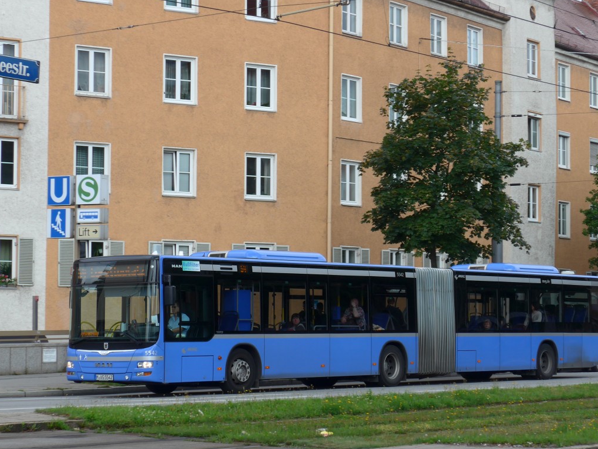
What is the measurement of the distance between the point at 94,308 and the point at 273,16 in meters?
18.6

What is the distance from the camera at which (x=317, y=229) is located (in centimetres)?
3824

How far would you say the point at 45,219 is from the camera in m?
33.0

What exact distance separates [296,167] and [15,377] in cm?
1461

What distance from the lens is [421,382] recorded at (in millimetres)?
27261

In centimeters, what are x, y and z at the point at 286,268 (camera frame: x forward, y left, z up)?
(2295, 25, -91)

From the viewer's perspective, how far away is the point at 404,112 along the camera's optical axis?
1300 inches

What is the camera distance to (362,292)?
962 inches

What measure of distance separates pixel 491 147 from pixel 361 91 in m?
8.16

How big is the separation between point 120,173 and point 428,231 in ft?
31.5

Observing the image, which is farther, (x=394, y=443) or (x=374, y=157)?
(x=374, y=157)

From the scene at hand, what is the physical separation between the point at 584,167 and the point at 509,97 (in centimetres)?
788

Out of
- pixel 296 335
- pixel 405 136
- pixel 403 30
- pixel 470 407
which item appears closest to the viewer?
pixel 470 407

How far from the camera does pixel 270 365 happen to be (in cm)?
2237

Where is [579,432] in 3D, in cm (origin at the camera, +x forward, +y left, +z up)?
(1308, -330, -245)

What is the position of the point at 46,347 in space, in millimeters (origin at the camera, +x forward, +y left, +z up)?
(26881, 6036, -2938)

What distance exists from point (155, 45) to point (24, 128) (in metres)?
5.05

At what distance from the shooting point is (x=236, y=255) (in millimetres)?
22183

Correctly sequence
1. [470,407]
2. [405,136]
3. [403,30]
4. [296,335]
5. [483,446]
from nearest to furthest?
[483,446]
[470,407]
[296,335]
[405,136]
[403,30]

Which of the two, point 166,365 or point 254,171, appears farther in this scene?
point 254,171

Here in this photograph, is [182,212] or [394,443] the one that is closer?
[394,443]

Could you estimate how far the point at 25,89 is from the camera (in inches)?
1292

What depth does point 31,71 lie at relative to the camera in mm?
11239
